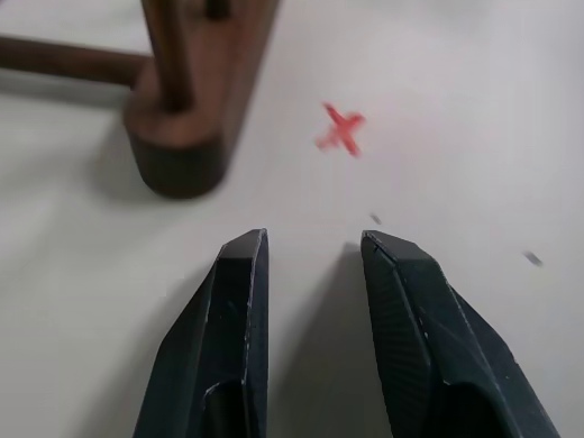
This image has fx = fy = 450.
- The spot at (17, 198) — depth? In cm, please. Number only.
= 11.0
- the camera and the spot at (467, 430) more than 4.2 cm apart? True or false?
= True.
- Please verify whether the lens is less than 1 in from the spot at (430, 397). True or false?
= False.
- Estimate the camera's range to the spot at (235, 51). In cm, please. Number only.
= 12.0
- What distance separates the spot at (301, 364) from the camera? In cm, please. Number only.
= 9.4
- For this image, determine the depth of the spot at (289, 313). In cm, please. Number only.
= 10.0
